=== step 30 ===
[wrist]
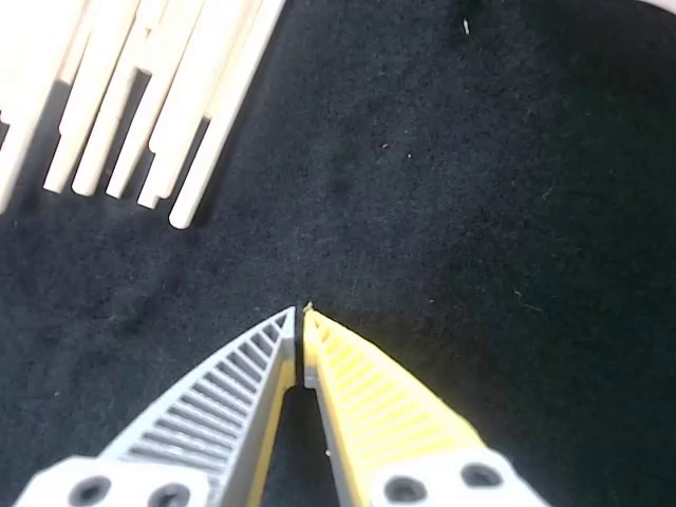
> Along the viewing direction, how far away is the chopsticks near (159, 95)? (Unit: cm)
The chopsticks near (159, 95) sits about 16.1 centimeters away.
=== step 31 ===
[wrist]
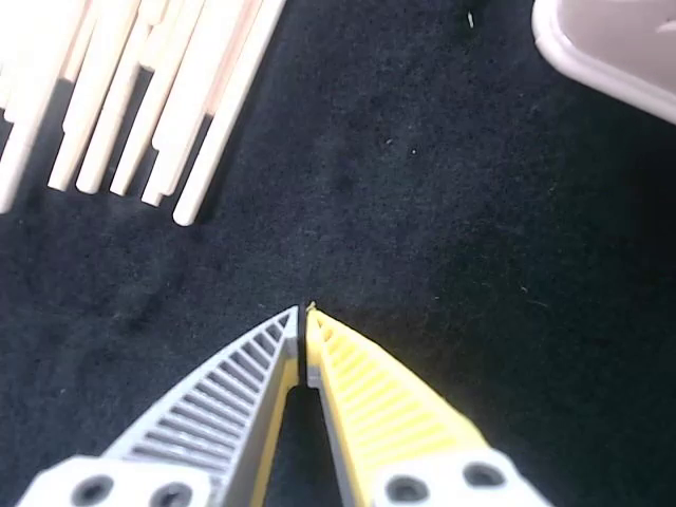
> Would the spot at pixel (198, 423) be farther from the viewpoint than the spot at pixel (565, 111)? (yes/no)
no
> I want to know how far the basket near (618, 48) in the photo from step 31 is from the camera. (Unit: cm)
Estimated at 13.7 centimeters.
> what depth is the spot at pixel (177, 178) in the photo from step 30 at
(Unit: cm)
Somewhere near 16.2 centimeters.
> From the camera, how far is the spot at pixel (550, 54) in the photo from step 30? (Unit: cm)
14.6 centimeters, roughly.
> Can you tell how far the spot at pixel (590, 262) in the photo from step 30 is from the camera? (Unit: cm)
It's about 14.1 centimeters away.
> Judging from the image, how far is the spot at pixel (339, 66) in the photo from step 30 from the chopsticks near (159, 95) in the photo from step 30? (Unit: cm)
The distance is about 6.1 centimeters.
